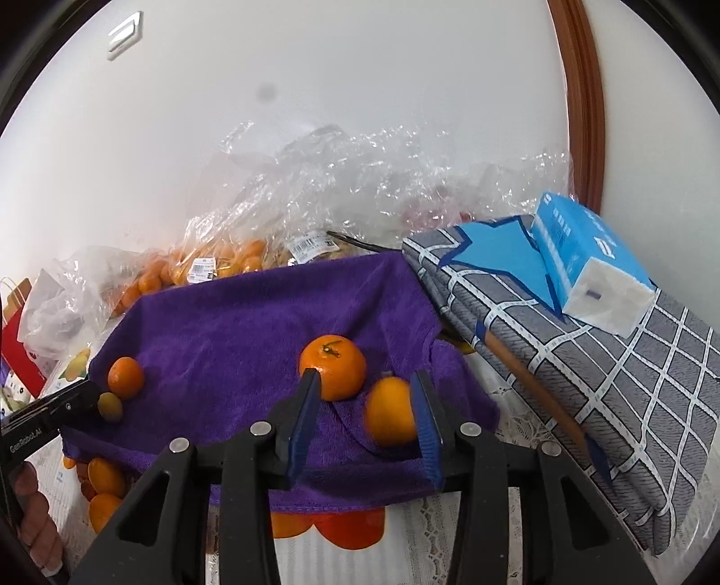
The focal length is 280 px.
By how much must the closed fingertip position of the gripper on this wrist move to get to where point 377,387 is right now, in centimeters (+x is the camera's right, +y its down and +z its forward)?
(0.6, 1.0, 2.4)

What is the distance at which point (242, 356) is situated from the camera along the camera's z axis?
21.7 cm

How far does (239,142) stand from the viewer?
330mm

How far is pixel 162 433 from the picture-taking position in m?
0.15

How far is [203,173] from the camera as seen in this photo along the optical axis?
0.35 metres

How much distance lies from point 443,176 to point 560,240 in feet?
0.65

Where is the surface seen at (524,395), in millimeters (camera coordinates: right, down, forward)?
(102, 58, 150)

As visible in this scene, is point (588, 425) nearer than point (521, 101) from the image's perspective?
Yes

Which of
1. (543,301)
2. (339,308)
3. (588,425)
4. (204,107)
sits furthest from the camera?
(204,107)

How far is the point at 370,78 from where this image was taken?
299 millimetres

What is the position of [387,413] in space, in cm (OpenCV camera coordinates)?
(1.1, 5.7, 13.8)

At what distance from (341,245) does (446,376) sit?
0.21 m

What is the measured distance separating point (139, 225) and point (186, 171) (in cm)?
15.2

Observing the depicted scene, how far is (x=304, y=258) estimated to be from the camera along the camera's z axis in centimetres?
30.3

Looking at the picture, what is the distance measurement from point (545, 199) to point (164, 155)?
0.55 meters

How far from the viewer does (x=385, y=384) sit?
0.15 meters

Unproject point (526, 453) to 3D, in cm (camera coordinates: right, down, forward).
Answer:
(4.8, 4.4, 6.3)

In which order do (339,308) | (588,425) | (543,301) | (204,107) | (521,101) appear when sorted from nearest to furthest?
(588,425) → (543,301) → (339,308) → (204,107) → (521,101)

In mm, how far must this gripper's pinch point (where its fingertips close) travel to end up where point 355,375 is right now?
34

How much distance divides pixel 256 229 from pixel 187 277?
0.405 feet

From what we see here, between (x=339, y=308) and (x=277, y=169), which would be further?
(x=277, y=169)

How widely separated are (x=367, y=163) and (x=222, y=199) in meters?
0.22

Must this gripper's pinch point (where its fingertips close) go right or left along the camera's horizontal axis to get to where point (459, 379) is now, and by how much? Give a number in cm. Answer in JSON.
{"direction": "right", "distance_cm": 5.0}

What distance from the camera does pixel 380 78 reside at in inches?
11.80

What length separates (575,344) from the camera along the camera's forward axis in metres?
0.14

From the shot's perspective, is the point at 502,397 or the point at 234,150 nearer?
the point at 502,397

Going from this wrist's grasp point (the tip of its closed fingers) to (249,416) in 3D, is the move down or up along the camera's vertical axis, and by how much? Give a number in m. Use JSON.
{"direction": "down", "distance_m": 0.039}
